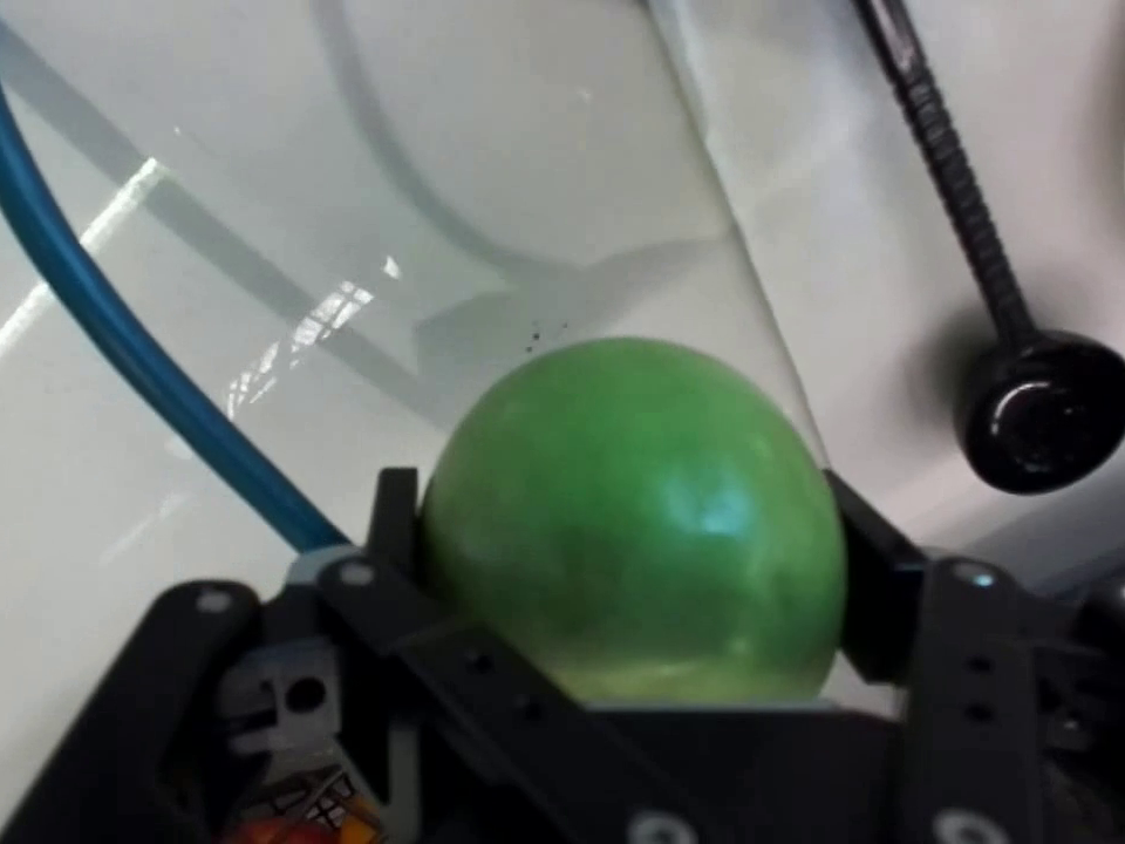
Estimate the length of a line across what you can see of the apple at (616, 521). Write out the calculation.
Physical size ≈ 6.4 cm
Opposite edges: (424, 521), (838, 521)
Size in the image = 838 - 424 = 414 px
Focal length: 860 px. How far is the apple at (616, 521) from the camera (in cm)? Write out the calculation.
Depth = focal length × physical size / size in the image = 860 × 6.4 / 414 = 13.3 cm
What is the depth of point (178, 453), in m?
0.216
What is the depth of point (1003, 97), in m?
0.172
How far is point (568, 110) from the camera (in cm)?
16.9
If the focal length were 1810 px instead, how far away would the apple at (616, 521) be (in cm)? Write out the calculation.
Depth = focal length × physical size / size in the image = 1810 × 6.4 / 414 = 28.0 cm
